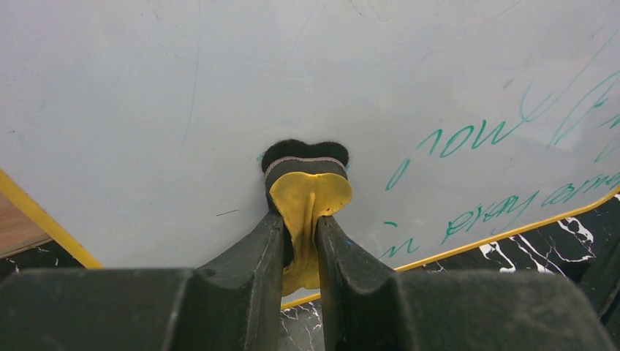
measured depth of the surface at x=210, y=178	5 in
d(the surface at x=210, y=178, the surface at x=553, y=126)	7 in
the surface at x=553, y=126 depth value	7 in
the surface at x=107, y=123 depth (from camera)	4 in
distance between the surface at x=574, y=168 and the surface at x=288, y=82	8 in
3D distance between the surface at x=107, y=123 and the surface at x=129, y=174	1 in
